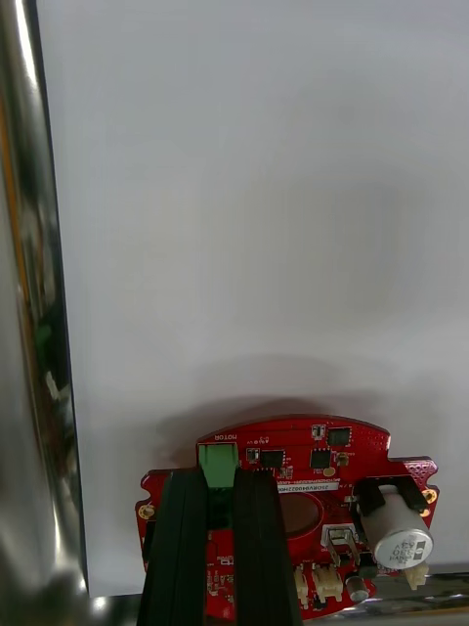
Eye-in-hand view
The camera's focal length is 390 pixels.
Prompt: Depth of the point at x=96, y=385 from the viewer? Reply in plain English.
Response: Approximately 107 mm.

Prompt: From this vantage point, how far off is the circuit board @ x=323, y=479? Reply in plain English.
Response: Approximately 111 mm.

Prompt: Camera-to-point at x=175, y=160 range? Reply in plain English.
Response: 83 mm, roughly.

Prompt: what is distance of the point at x=236, y=100 to the camera
Reply in plain English.
Response: 79 mm, roughly.

Prompt: So how far away from us is the point at x=207, y=69 in this picture? Reply in plain English.
Response: It's 76 mm away.

